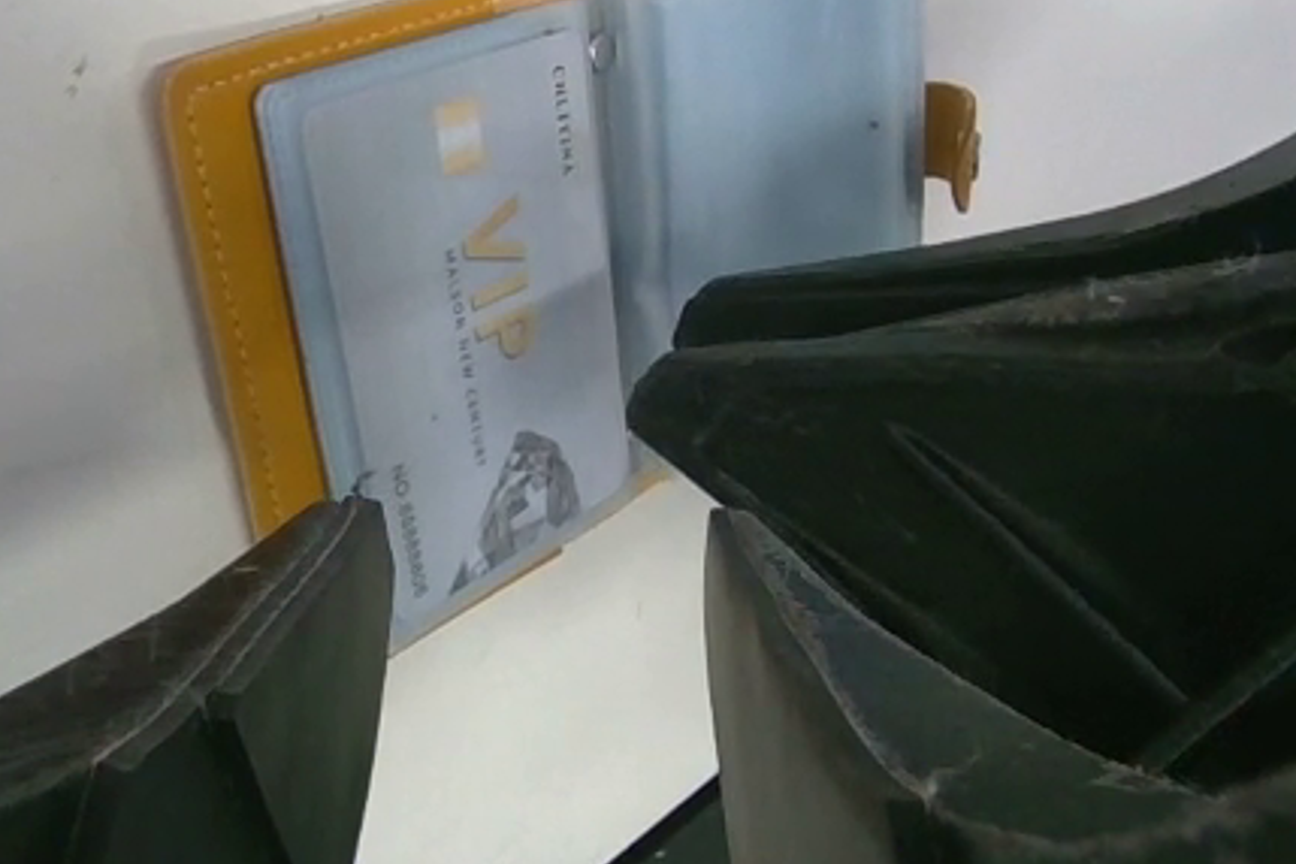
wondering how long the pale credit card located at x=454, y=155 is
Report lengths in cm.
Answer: Maybe 8.7 centimetres.
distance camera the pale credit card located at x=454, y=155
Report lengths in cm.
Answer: Roughly 20.3 centimetres from the viewpoint.
